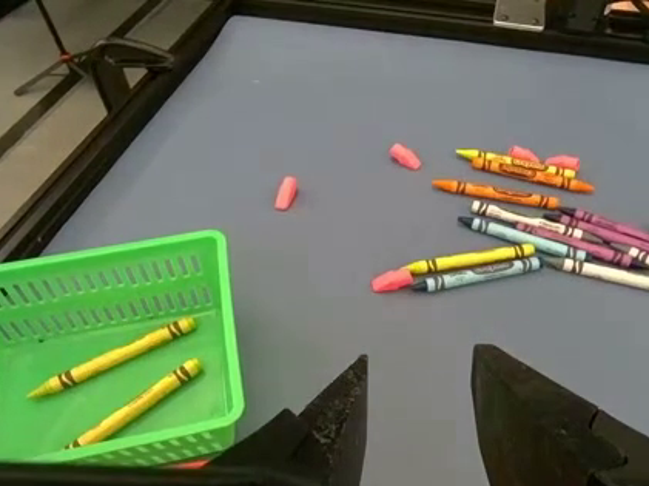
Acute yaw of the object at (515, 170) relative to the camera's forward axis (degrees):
64°
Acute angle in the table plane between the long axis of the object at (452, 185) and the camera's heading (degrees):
71°
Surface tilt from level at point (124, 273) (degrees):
80°
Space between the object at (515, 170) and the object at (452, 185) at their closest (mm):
19 millimetres
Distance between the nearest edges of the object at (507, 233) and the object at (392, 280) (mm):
64 millimetres
